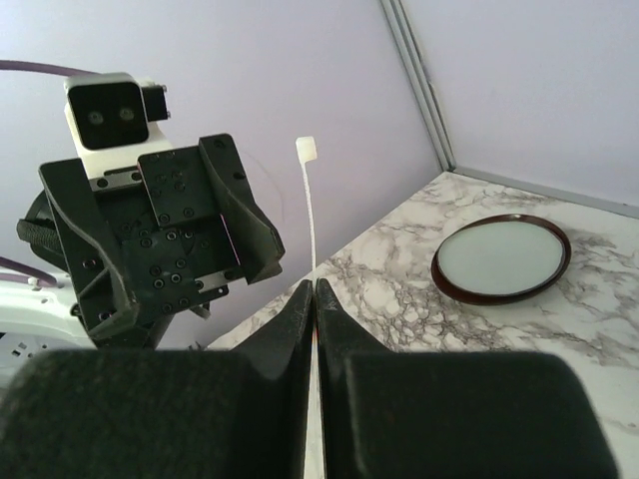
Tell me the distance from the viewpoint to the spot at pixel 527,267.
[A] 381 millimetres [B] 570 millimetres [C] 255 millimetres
B

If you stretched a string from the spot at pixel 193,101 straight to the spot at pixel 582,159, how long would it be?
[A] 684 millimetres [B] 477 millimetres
A

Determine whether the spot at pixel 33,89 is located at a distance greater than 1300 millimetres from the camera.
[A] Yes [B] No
B

